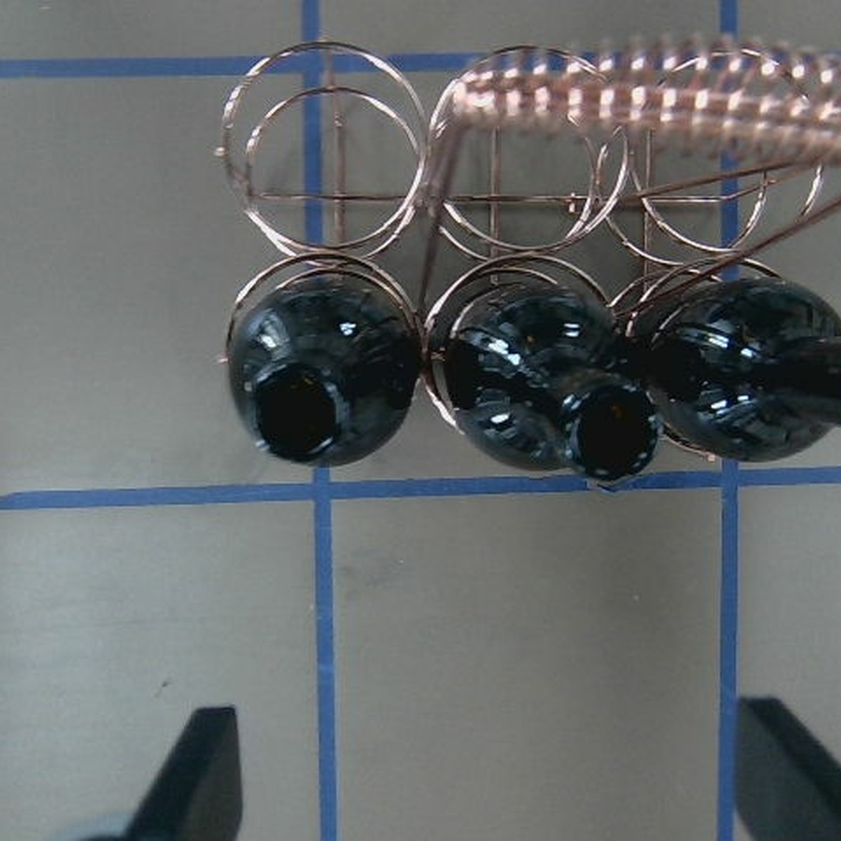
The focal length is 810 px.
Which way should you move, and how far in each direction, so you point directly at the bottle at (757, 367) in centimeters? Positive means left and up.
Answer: (-10.9, +6.5)
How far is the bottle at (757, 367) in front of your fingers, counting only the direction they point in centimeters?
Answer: 13.9
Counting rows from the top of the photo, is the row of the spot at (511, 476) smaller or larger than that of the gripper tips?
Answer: smaller
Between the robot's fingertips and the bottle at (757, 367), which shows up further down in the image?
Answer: the robot's fingertips
